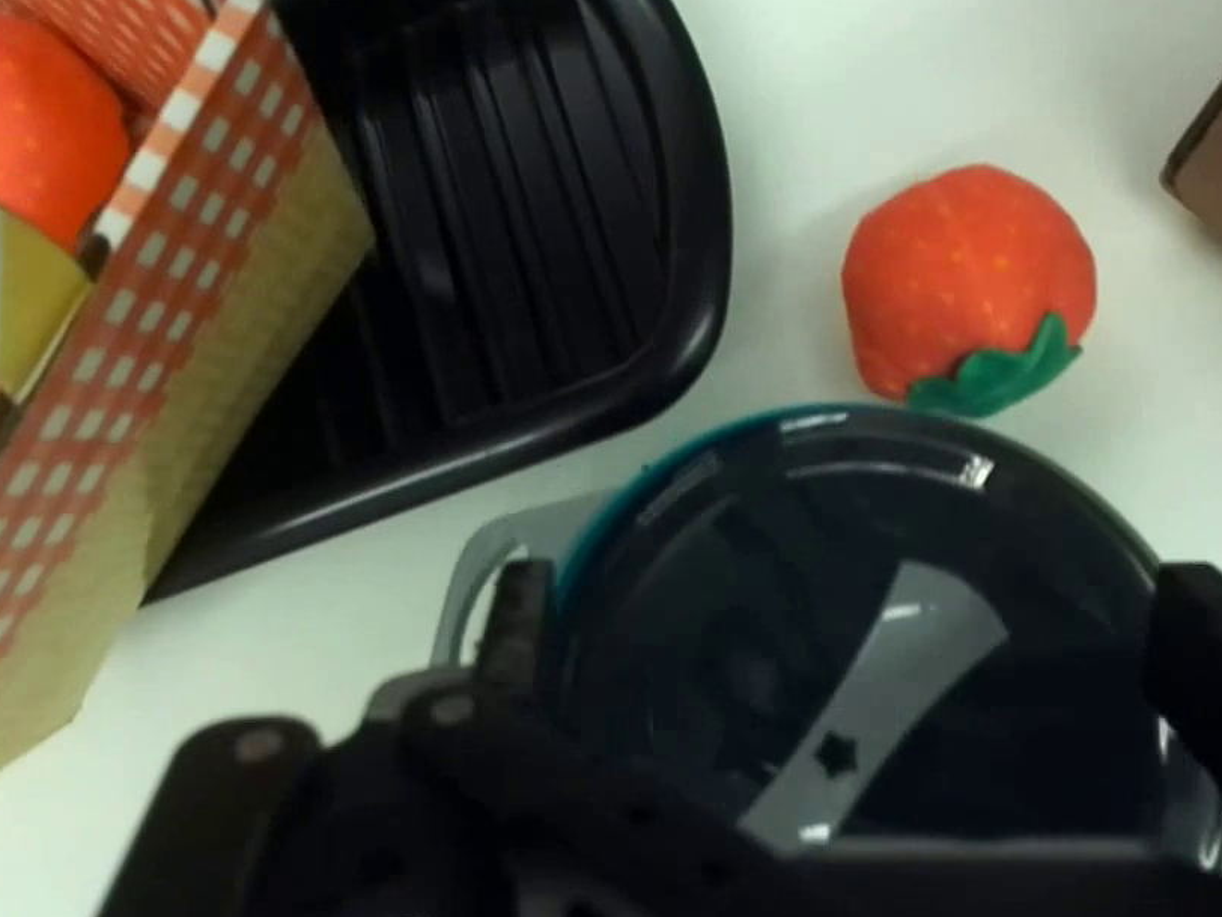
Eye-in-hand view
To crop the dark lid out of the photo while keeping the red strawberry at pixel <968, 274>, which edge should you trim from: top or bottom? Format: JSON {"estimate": "bottom"}
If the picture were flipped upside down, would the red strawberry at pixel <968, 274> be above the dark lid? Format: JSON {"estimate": "no"}
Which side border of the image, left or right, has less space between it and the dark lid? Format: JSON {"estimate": "right"}
